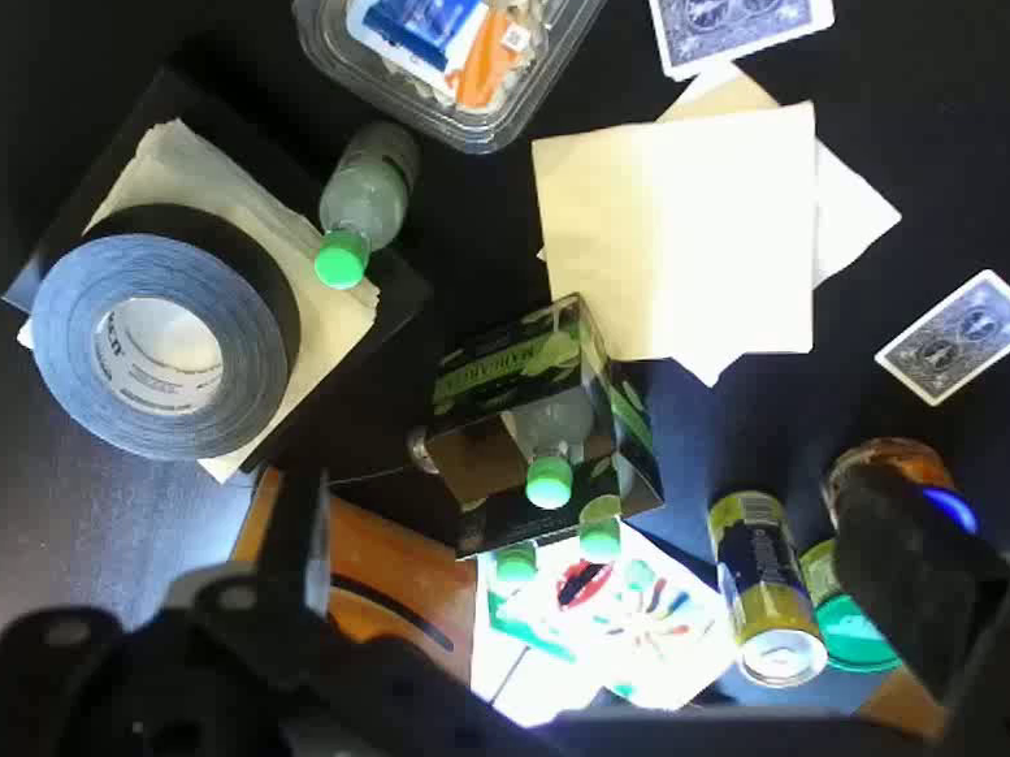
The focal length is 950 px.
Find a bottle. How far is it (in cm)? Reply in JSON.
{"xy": [365, 197], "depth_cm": 51.0}
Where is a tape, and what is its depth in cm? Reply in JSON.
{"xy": [157, 381], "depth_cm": 60.8}
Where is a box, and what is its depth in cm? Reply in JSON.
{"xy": [533, 359], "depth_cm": 61.3}
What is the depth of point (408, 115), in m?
0.538
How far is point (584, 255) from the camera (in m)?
0.637
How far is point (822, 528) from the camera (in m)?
0.741
